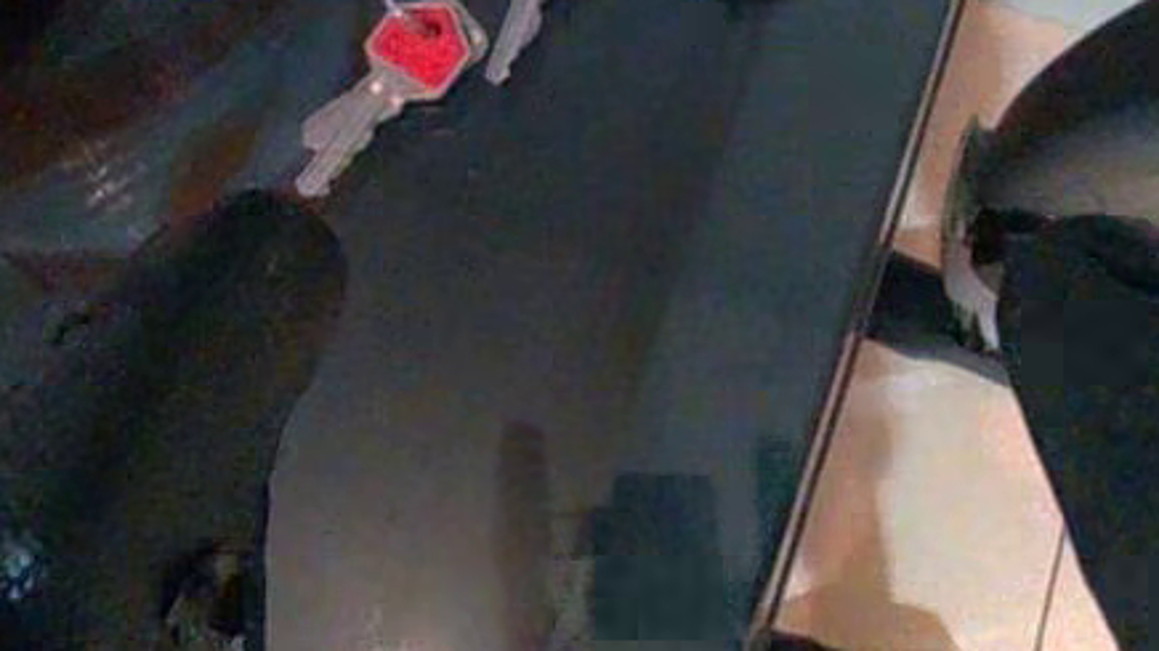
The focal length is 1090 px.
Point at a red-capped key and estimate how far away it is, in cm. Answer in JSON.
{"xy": [426, 41], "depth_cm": 25.0}
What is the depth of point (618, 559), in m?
0.231
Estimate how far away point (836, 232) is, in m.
0.245
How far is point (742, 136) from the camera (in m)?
0.251
